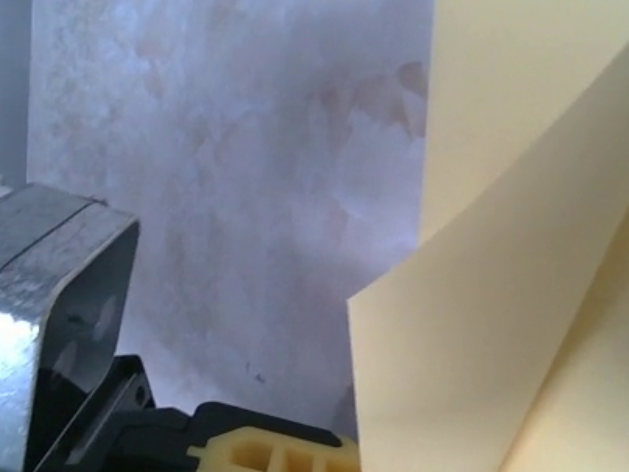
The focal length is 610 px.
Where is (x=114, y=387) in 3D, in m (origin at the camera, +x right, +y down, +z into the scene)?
(-0.058, 0.044, 0.180)

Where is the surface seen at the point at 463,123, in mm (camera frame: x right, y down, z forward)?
(36, -27, 150)

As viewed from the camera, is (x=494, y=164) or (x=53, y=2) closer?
(x=494, y=164)

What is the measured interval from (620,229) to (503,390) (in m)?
0.04

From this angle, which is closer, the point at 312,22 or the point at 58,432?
the point at 58,432

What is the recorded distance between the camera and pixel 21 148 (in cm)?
63.4

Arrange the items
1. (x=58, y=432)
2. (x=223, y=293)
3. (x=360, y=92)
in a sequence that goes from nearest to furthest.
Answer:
(x=58, y=432) < (x=360, y=92) < (x=223, y=293)

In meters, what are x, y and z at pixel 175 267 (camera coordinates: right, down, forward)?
(-0.065, 0.015, 0.293)

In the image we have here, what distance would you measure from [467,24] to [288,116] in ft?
0.26

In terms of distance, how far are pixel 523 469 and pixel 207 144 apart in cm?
18.8

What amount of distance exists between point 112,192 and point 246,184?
0.532 ft

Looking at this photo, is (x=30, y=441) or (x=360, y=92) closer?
(x=30, y=441)

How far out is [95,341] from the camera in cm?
12.8

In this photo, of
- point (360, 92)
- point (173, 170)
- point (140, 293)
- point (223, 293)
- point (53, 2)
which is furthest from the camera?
point (53, 2)

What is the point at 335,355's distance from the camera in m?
0.19

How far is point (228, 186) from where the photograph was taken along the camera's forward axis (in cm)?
25.1

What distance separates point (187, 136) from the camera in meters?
0.28

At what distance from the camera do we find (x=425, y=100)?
0.16 metres

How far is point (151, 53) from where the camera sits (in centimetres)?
32.4

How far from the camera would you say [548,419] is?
0.12 meters

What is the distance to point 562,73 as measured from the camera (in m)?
0.13

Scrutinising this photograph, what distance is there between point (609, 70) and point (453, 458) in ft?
0.28

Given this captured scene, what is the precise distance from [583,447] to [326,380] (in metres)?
0.09
